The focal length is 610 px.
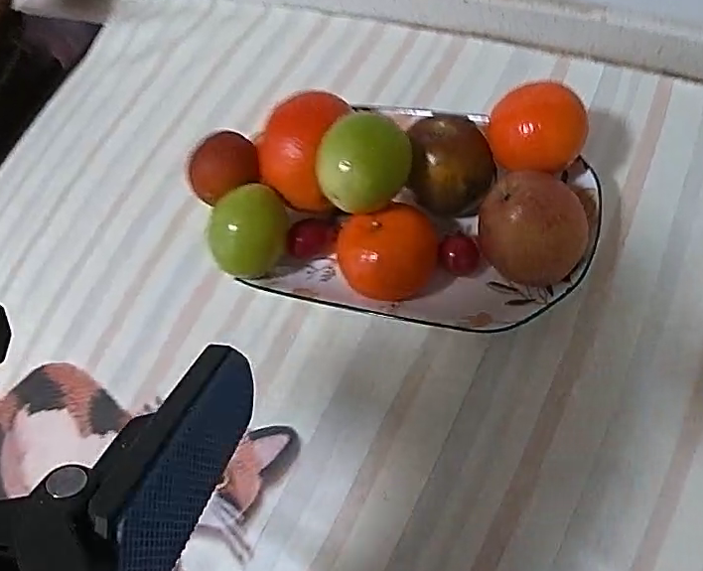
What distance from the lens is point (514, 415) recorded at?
0.35 metres

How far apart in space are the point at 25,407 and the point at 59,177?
0.801ft

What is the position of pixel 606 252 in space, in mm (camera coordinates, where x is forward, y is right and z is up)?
(378, 165, 19)

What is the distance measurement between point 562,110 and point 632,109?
0.375ft

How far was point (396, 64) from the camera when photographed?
20.07 inches

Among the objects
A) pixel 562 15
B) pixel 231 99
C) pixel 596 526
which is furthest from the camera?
pixel 231 99

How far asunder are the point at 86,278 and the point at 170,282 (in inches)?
3.77

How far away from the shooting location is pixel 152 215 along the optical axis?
0.52m

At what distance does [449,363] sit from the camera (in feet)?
1.25

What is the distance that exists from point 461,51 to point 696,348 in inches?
12.44

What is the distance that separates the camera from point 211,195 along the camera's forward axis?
423 millimetres

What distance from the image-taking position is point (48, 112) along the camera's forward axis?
25.77 inches

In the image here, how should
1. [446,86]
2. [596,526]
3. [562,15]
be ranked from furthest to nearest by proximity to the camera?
[446,86] → [562,15] → [596,526]

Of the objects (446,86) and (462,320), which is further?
(446,86)

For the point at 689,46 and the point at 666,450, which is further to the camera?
the point at 689,46

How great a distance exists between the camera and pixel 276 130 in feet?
1.33

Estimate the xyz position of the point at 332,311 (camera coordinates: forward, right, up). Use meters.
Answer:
(0.424, -0.014, -0.018)

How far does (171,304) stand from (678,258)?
1.219 ft

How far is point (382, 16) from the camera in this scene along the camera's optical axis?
0.53 m

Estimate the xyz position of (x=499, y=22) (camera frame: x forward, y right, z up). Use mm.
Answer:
(468, 119, 219)

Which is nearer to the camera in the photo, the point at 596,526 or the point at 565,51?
the point at 596,526

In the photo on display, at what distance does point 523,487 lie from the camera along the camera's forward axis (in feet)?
1.10

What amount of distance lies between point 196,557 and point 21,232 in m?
0.38
